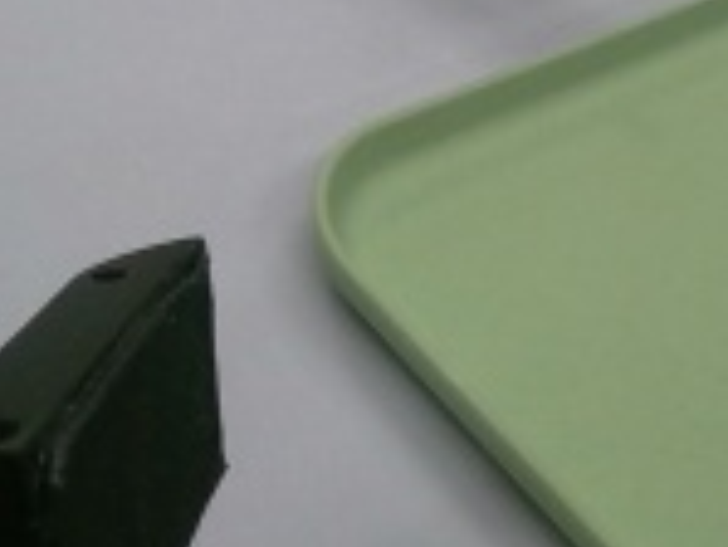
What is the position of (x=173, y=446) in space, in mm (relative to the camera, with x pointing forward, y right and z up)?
(90, -16, -14)

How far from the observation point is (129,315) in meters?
0.086

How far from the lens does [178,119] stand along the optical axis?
0.851ft

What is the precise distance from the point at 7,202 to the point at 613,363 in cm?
13.3

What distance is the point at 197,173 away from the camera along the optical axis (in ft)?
0.815

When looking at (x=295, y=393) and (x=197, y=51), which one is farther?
(x=197, y=51)

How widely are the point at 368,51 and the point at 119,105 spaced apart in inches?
2.67

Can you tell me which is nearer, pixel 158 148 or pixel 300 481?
pixel 300 481

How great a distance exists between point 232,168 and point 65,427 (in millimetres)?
182

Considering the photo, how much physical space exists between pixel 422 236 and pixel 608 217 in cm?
4.7

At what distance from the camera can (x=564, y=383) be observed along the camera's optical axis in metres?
0.215

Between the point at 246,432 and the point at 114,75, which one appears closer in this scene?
the point at 246,432

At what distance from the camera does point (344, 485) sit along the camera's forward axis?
0.197 metres

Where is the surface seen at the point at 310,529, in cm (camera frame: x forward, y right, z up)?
(19.1, -0.9, -4.6)

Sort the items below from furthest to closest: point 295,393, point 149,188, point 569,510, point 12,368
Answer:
point 149,188 → point 295,393 → point 569,510 → point 12,368

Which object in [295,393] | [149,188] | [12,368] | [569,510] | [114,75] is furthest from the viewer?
[114,75]

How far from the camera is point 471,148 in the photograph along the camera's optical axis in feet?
0.847

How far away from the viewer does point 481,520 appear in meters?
0.195

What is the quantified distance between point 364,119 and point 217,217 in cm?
5.0

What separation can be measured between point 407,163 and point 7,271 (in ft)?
0.296

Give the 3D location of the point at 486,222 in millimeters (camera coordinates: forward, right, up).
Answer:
(243, 28, 12)

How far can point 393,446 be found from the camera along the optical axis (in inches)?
8.02

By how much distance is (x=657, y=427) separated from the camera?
21.0cm
